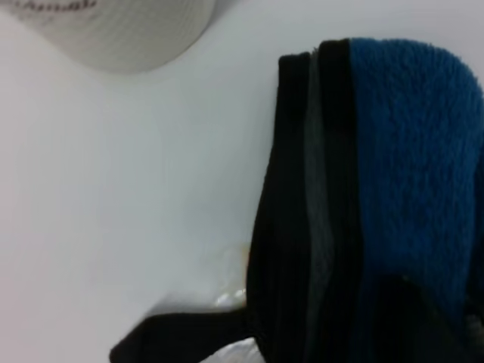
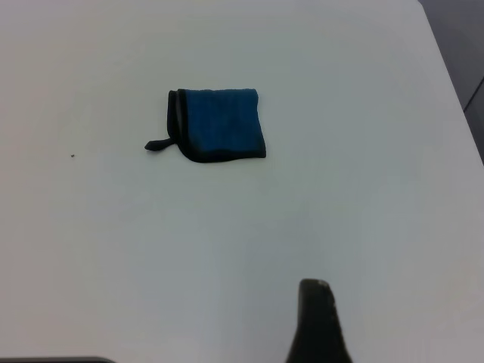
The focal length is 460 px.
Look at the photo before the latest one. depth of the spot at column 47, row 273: 0.138 m
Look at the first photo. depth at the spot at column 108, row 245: 0.139 m
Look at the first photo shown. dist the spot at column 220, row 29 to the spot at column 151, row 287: 0.082 m
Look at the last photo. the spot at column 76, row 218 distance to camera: 0.520 m
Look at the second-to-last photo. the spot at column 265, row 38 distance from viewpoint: 0.143 m
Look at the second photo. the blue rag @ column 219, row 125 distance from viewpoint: 0.584 m
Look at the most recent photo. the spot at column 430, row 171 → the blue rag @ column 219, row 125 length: 0.268 m
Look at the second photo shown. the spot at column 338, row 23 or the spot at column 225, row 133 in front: the spot at column 225, row 133
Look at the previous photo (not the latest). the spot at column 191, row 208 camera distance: 0.139 m
